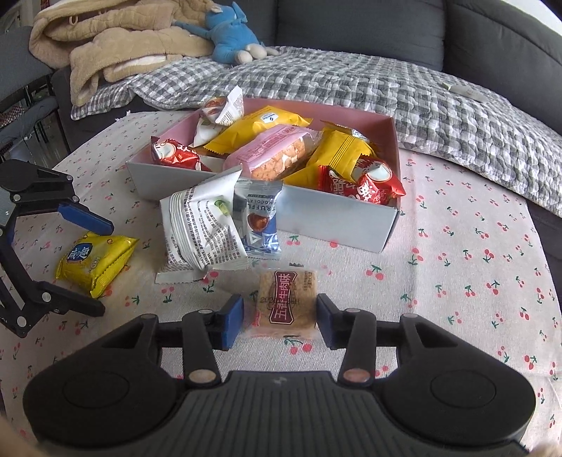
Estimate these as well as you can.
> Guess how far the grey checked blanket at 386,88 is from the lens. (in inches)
12.6 in.
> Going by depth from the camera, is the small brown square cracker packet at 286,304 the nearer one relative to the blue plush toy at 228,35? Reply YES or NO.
YES.
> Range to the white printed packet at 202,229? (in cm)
16.7 cm.
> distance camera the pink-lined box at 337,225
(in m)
0.191 m.
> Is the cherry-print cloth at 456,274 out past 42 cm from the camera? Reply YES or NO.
NO.
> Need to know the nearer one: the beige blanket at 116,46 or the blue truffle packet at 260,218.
The blue truffle packet.
